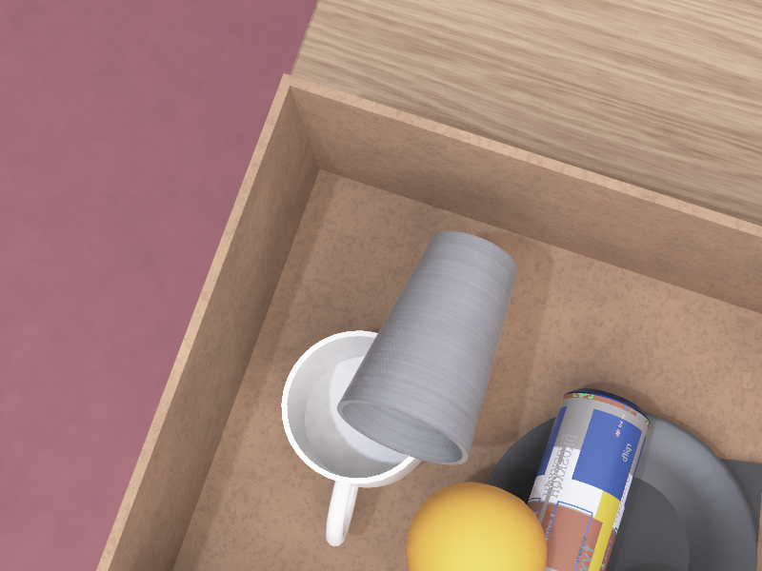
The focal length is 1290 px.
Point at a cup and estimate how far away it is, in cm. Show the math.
Position in the image: (434, 352)
Endpoints: (393, 449), (495, 246)
Apparent size = sqrt((495 - 393)^2 + (449 - 246)^2) = 227 px
Real size ≈ 12.5 cm
Depth = focal length * real size / apparent size = 1290 * 12.5 / 227 = 71.0 cm
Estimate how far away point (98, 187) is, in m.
1.74
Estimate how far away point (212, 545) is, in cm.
80.9
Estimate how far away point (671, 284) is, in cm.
82.4
